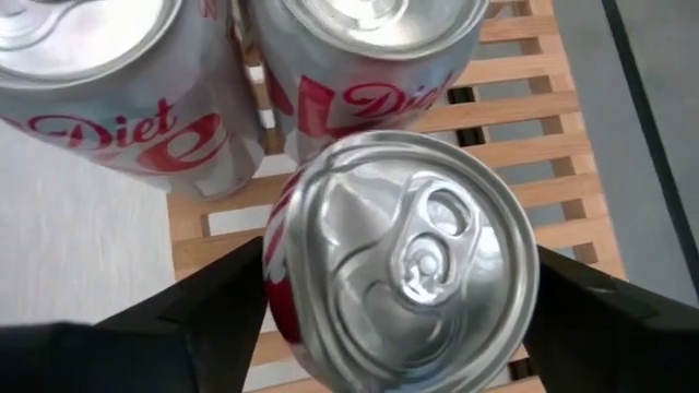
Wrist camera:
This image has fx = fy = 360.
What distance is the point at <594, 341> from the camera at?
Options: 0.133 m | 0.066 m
0.066 m
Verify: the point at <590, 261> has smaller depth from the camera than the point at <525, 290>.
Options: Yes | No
No
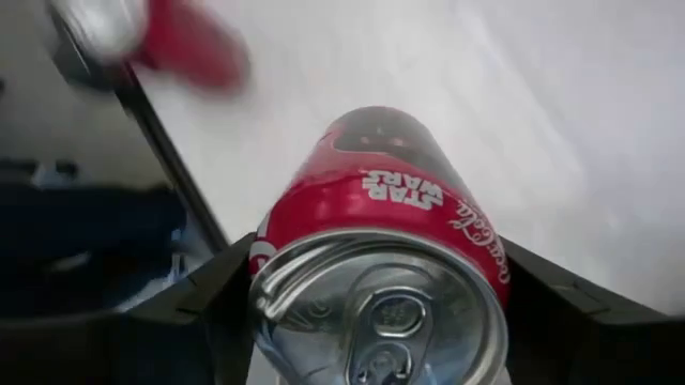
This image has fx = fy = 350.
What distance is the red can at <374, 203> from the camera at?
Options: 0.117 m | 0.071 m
0.071 m
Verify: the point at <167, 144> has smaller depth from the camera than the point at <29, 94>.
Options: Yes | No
Yes
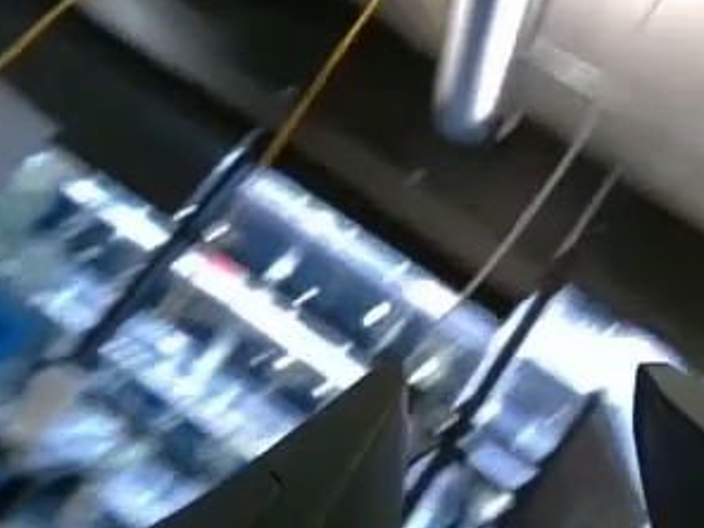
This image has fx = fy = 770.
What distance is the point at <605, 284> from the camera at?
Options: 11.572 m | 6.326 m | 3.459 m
3.459 m
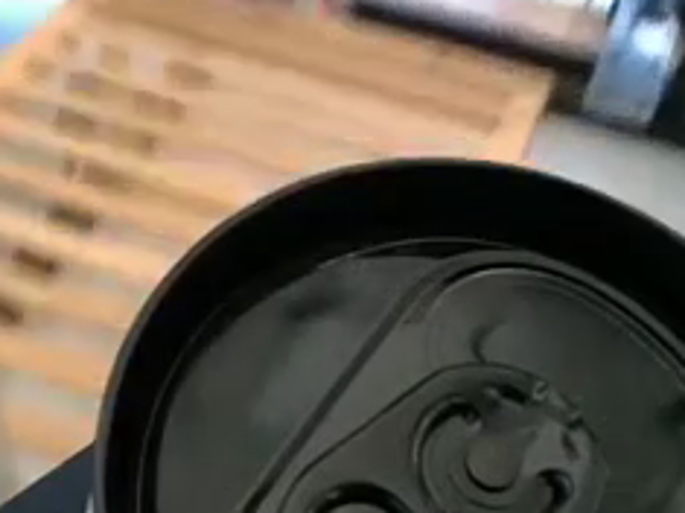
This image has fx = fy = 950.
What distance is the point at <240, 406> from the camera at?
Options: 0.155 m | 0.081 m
0.081 m
